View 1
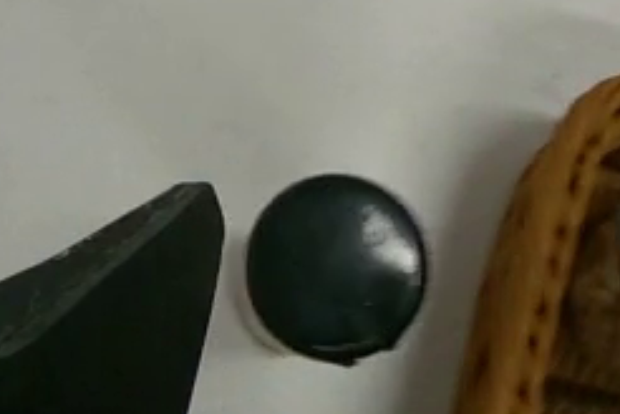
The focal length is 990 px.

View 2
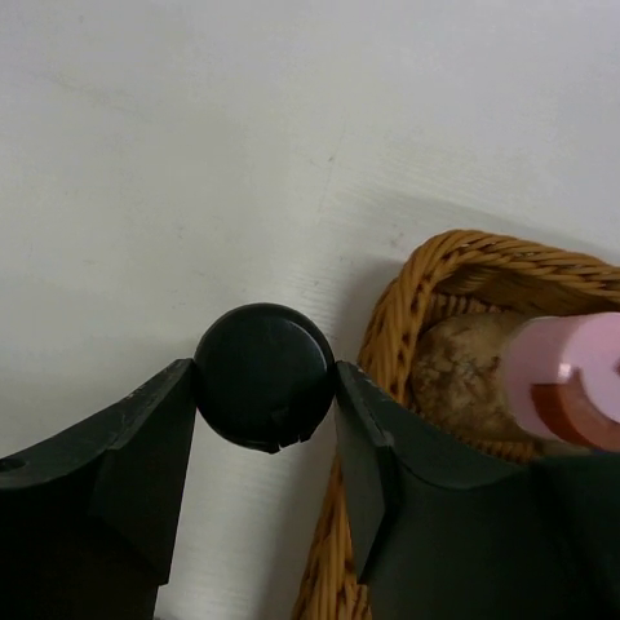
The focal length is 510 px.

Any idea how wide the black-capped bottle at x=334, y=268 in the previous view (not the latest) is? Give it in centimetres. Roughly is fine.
approximately 4 cm
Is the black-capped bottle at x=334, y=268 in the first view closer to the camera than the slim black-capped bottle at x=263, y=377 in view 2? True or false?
false
